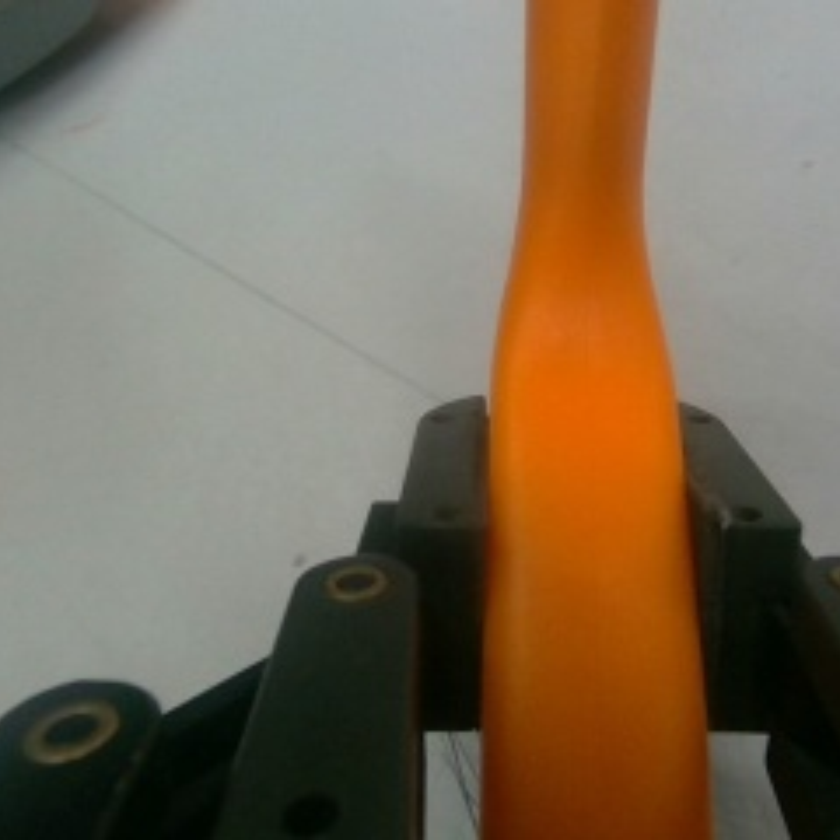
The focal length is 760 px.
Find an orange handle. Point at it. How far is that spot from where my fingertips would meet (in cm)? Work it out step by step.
Where the fingertips would meet: at (555, 463), depth ≈ 11.2 cm
Orange handle: at (593, 677), depth ≈ 7.4 cm
Forward = object depth − fingertip depth = 7.4 − 11.2 = -3.8 cm
Right of the fingertips ≈ 0.1 cm
Down from the fingertips ≈ 1.8 cm
Distance = √(forward² + right² + down²) = √((-3.8)² + 0.1² + 1.8²) = 4.2 cm
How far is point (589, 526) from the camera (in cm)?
8.1
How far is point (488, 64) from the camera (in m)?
0.22
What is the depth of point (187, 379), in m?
0.20
